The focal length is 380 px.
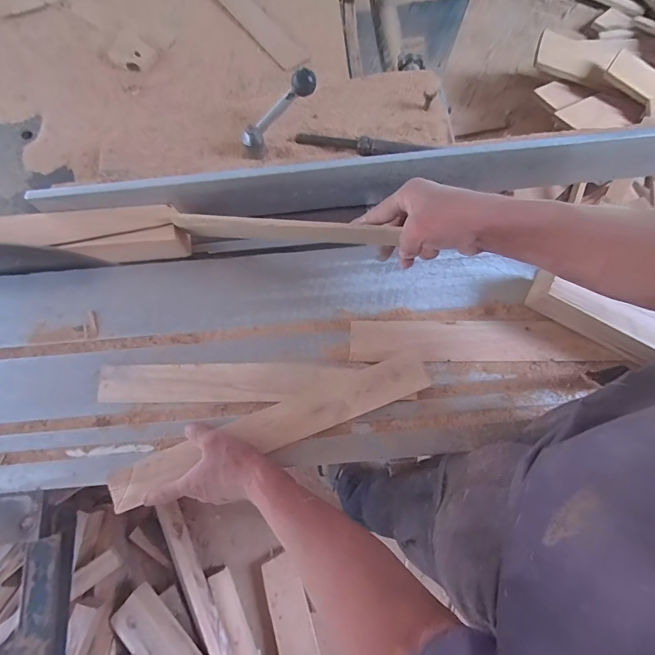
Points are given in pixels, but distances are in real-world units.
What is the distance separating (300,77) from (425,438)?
0.50m

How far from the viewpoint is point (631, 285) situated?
1.098 ft

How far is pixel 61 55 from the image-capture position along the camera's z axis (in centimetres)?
66.8

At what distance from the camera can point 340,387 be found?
50.4 cm

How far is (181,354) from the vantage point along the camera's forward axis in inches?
20.66

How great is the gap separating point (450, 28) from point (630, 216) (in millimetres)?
956

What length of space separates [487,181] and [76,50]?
742 millimetres

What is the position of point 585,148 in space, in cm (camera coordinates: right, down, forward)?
(34.0, -23.6, 50.1)

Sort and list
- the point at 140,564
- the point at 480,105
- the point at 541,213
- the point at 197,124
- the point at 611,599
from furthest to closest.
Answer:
the point at 480,105 > the point at 140,564 > the point at 197,124 > the point at 541,213 > the point at 611,599

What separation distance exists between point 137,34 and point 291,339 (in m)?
0.62

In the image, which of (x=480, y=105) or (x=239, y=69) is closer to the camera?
(x=239, y=69)

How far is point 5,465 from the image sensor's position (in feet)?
1.63

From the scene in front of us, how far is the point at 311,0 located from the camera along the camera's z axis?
71.8cm

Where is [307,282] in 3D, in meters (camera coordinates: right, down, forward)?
(-0.029, -0.066, 0.561)

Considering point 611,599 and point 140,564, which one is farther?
point 140,564

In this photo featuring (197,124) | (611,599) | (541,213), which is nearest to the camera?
(611,599)

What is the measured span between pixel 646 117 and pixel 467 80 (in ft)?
2.58

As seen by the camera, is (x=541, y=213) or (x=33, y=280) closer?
(x=541, y=213)

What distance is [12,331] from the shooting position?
54.7 cm

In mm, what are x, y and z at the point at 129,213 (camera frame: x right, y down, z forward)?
(-276, -158, 528)

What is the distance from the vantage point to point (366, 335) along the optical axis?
1.746ft

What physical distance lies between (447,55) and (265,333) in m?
1.03

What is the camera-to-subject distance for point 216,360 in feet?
1.71
